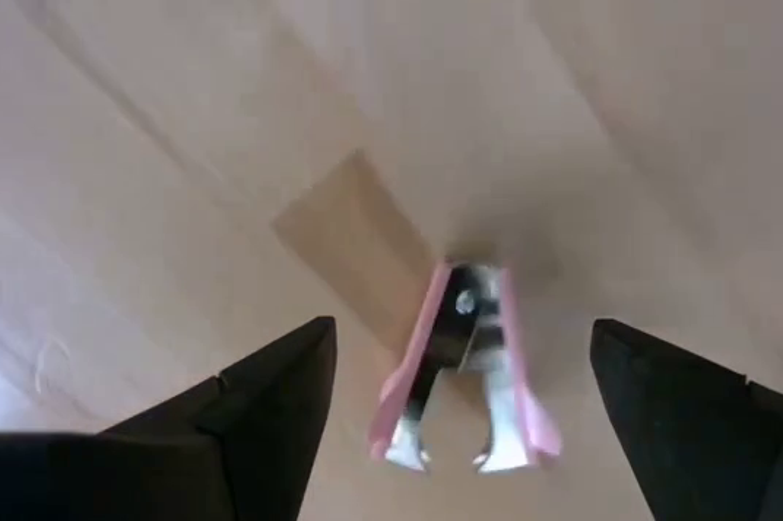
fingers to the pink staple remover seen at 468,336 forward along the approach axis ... 1.1cm
